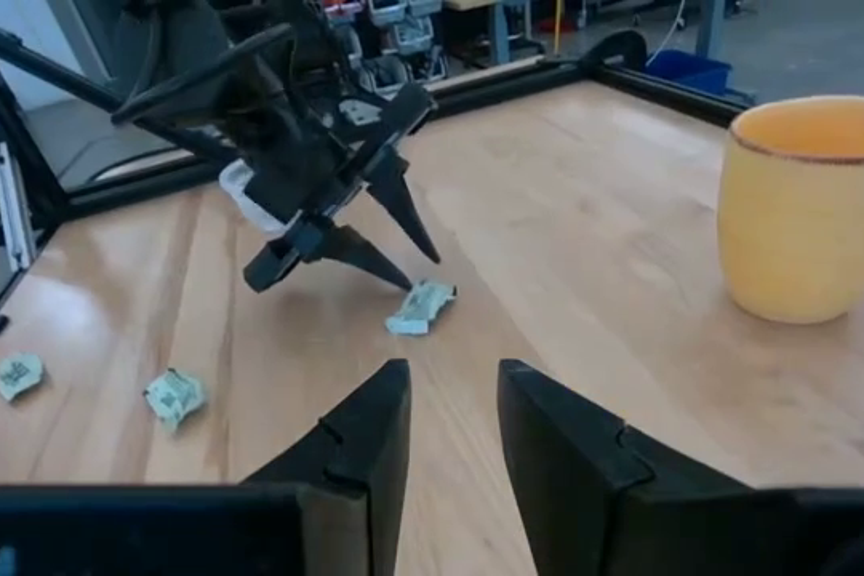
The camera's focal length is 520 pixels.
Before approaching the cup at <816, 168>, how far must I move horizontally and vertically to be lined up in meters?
Right by 0.173 meters; up by 0.026 meters.
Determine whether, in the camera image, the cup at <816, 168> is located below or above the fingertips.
Above.
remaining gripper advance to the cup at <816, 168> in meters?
0.137 meters.
